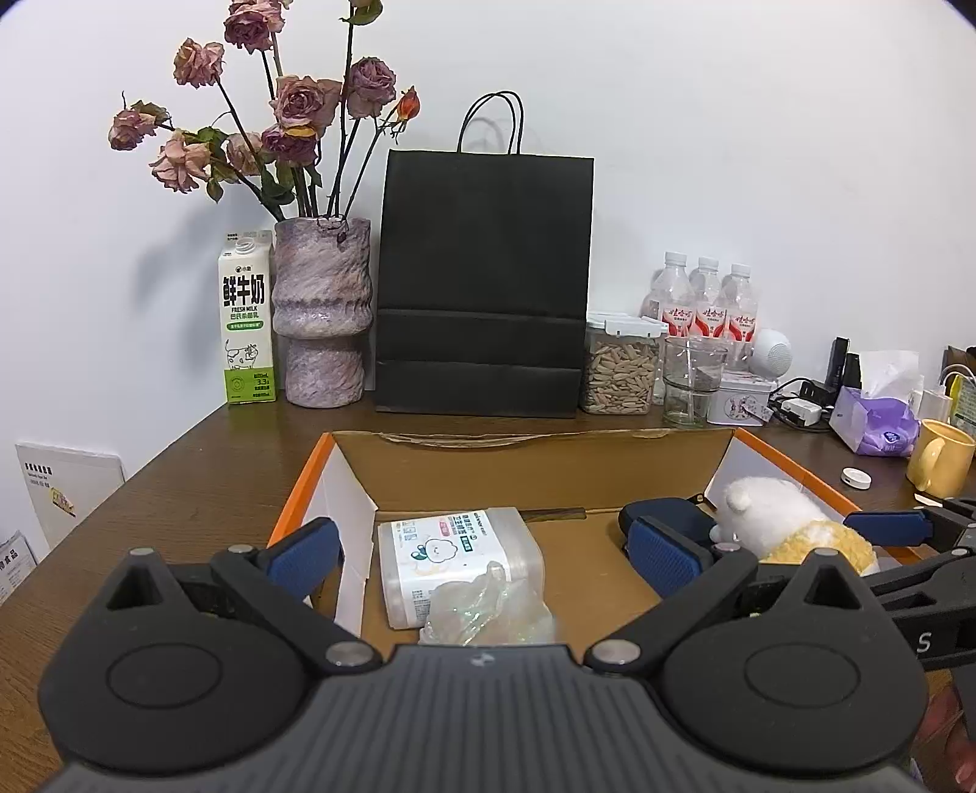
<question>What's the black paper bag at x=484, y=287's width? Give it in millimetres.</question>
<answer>It's about 252 millimetres across.</answer>
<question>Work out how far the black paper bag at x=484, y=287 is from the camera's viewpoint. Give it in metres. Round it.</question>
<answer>Somewhere near 0.53 metres.</answer>
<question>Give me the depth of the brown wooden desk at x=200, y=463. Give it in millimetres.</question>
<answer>Approximately 391 millimetres.</answer>
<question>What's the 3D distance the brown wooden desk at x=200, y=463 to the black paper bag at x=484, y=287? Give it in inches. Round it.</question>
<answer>About 15 inches apart.</answer>
